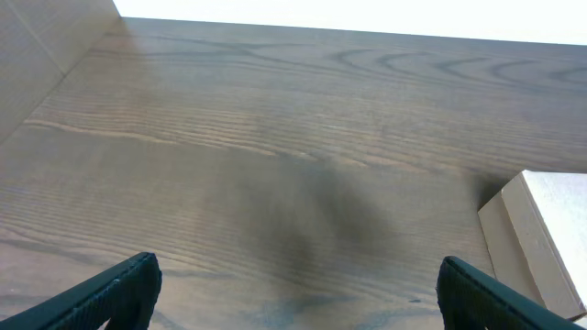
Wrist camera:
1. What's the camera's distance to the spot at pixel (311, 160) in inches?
17.5
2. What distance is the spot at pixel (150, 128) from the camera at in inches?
19.5
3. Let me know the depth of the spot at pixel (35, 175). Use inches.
17.6
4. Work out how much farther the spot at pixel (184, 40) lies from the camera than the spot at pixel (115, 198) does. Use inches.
8.6
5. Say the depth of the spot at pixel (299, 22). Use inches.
25.3
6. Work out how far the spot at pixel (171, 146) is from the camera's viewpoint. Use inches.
18.5
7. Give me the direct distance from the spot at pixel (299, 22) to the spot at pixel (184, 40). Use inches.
9.9
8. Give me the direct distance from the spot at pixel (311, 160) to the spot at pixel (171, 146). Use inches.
8.8
